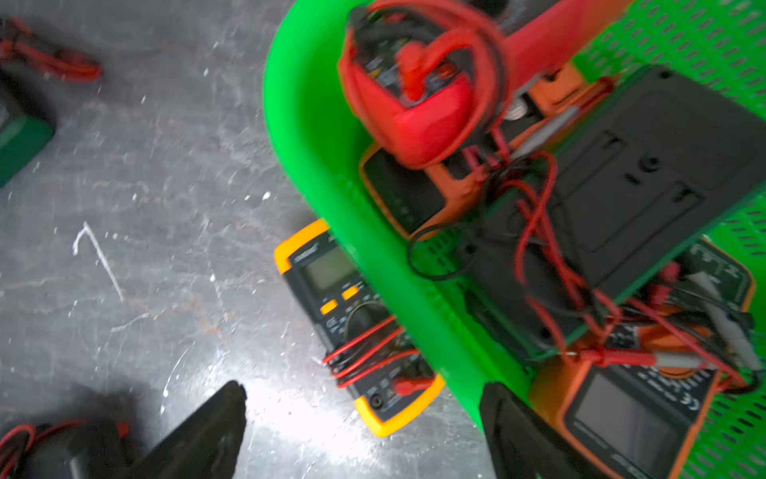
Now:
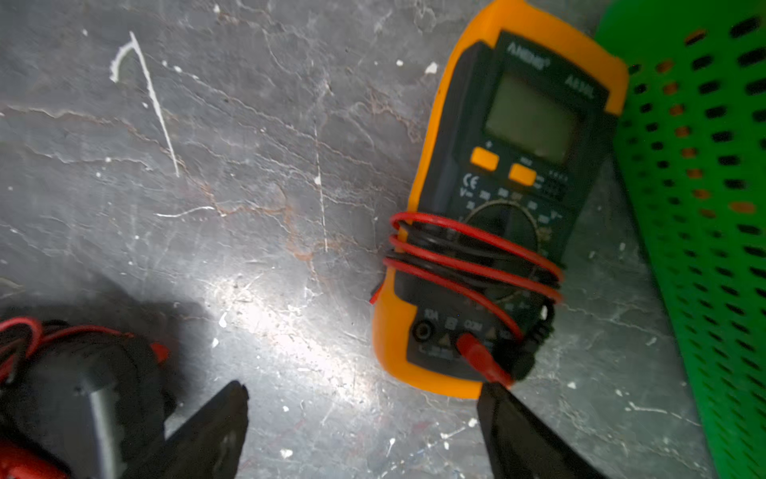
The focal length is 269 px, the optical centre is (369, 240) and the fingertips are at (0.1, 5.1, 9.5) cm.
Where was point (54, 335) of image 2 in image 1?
[44, 432]
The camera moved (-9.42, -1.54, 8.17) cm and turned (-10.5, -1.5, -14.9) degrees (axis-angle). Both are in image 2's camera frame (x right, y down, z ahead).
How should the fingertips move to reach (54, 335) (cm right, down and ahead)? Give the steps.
Match in image 1: (44, 432)
Lens distortion: small, but non-square pixels can throw off triangulation
Depth by eye ≈ 13.2 cm
Right of the camera ≈ -15.6 cm
Down from the camera ≈ 4.4 cm
From the fingertips = (right, down, depth) - fingertips = (-15.6, 4.4, 13.2) - (0.1, 5.1, 9.5) = (-15.7, -0.7, 3.7) cm
Is that point where the fingertips would close? no
